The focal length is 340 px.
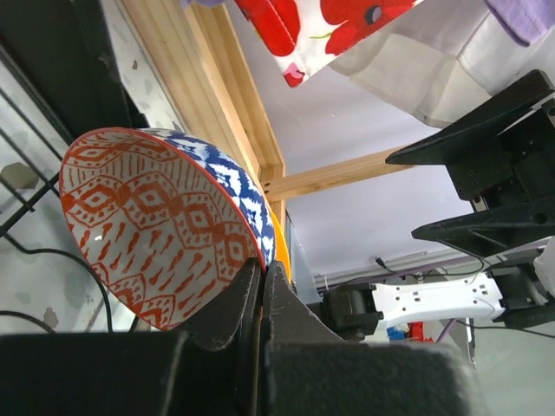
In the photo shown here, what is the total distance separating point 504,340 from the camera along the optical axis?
96.72 inches

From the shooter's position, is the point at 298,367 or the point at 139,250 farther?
the point at 139,250

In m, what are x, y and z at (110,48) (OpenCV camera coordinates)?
(-0.078, -0.073, 0.151)

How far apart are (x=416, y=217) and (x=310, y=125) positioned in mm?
360

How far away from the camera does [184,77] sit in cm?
35.5

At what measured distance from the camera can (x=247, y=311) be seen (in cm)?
8.8

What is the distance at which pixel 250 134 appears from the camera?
63.1 cm

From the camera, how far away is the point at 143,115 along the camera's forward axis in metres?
0.177

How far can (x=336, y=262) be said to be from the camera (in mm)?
924

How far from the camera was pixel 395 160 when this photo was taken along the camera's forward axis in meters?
0.276

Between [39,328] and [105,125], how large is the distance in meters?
0.109

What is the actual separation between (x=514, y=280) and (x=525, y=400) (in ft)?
7.836

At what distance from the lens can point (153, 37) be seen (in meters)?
0.332

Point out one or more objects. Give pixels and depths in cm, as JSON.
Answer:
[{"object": "patterned bowl", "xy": [156, 230], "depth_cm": 18.8}]

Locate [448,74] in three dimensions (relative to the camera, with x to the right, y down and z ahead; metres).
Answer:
(0.145, -0.119, 0.293)

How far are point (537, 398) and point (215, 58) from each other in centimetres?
282.3

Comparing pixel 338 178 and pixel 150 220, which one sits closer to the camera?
pixel 150 220
